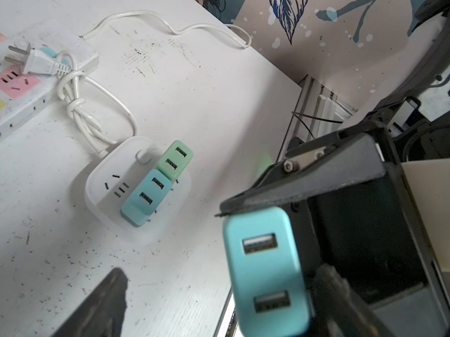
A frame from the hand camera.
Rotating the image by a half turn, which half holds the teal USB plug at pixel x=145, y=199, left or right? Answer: Right.
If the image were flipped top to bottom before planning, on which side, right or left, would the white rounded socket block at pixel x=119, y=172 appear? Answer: Left.
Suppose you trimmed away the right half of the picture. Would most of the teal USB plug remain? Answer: Yes.
